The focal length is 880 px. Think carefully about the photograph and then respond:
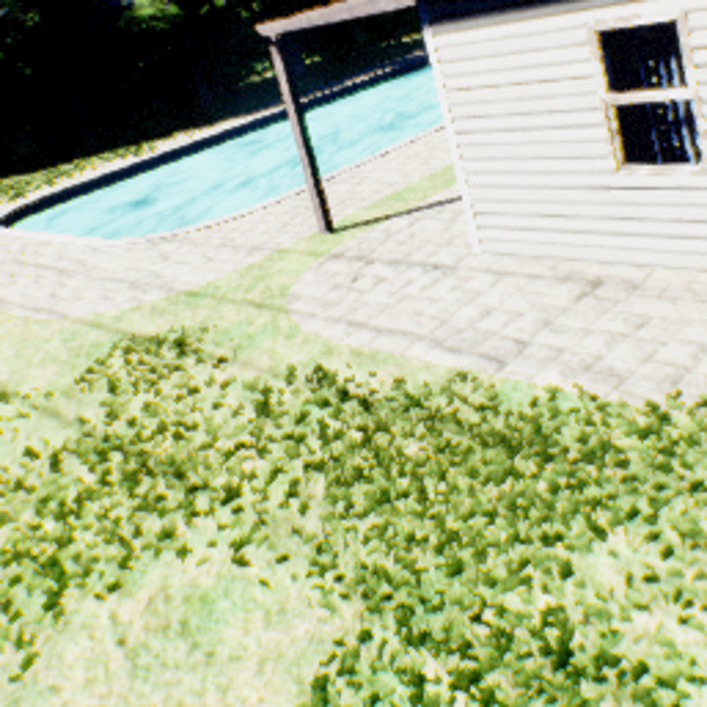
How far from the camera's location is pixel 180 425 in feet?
27.5

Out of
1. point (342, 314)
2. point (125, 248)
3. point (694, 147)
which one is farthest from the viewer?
point (125, 248)

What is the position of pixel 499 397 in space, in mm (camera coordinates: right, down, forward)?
(1187, 287, 7393)

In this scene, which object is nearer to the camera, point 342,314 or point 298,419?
point 298,419

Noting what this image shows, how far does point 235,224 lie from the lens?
14.9 m

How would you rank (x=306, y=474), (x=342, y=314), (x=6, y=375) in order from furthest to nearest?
1. (x=6, y=375)
2. (x=342, y=314)
3. (x=306, y=474)

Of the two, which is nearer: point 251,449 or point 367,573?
point 367,573

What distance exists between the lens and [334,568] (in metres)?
5.99

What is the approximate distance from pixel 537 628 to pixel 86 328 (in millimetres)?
8251

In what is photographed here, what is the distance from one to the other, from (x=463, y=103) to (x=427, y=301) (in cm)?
228

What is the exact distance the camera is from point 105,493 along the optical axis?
7.60m

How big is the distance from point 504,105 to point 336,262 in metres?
3.36

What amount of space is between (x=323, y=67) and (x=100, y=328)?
95.6 ft

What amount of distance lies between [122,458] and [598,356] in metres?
4.23

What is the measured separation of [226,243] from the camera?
1391 cm

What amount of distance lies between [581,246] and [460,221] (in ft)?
9.06

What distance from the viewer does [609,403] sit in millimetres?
6781

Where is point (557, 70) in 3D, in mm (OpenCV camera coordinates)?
(2074, -2901, 8543)

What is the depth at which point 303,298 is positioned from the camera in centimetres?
1069

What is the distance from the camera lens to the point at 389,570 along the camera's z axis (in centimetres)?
578

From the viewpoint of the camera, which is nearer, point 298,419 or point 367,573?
point 367,573

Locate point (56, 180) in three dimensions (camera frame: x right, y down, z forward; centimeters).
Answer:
(-866, -517, 2517)

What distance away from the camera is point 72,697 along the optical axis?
18.4 feet
